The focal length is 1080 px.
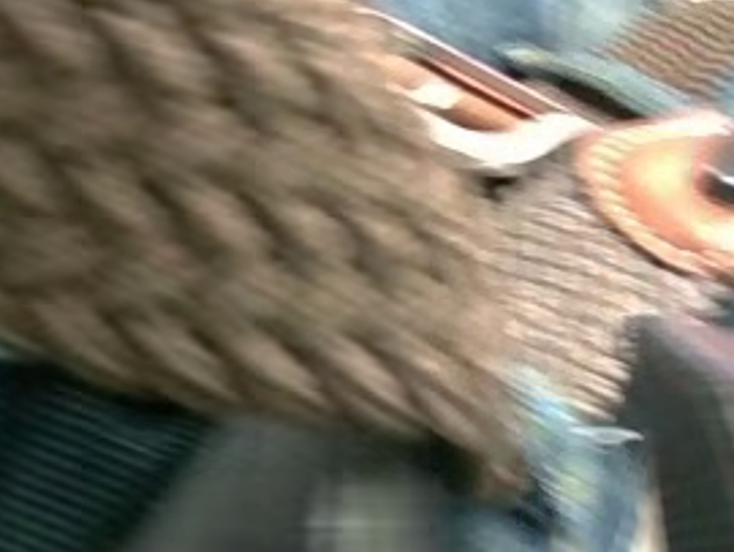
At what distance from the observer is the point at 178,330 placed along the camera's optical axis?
6.4 centimetres

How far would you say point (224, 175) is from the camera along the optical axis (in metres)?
0.062

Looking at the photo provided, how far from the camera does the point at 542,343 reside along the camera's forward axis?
13.8 centimetres

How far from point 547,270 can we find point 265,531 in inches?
3.54

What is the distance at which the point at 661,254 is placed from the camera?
0.152m

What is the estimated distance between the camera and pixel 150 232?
0.063 m

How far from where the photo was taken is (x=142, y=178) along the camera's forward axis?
62 mm

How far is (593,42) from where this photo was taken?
264 millimetres

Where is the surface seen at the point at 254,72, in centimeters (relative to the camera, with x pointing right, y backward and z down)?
(-0.6, -6.2, -1.1)

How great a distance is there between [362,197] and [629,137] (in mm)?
113

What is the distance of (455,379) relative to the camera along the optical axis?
7.1 centimetres

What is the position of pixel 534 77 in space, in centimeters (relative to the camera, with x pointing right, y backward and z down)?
(3.1, -20.0, -3.6)

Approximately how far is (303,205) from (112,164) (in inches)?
0.43

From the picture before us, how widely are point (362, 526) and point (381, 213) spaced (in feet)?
0.064

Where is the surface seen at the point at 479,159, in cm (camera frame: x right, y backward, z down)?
(1.7, -16.4, -1.8)

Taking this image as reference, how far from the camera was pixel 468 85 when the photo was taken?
179 mm
